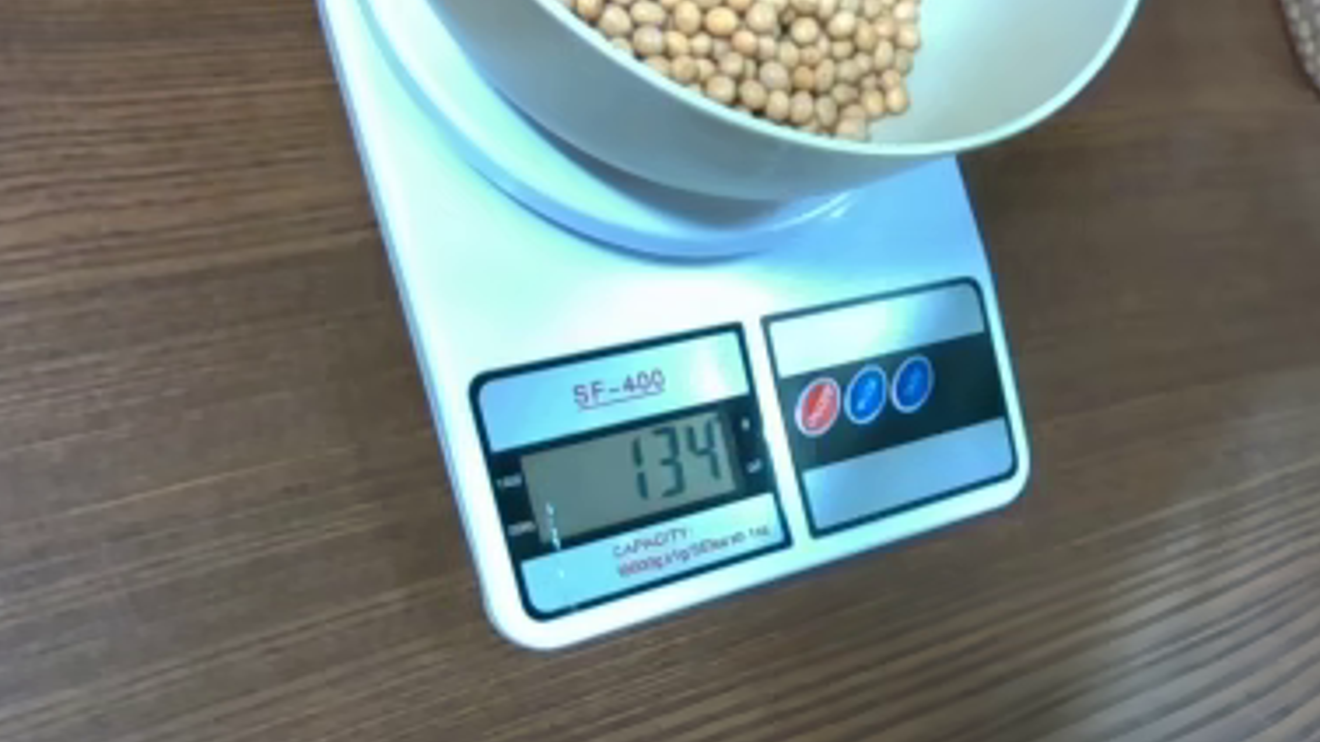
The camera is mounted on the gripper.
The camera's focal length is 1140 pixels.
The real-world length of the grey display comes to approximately 0.048 m.
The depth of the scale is 0.270 m.
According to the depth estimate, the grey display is 0.260 m from the camera.
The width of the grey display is 0.020 m.
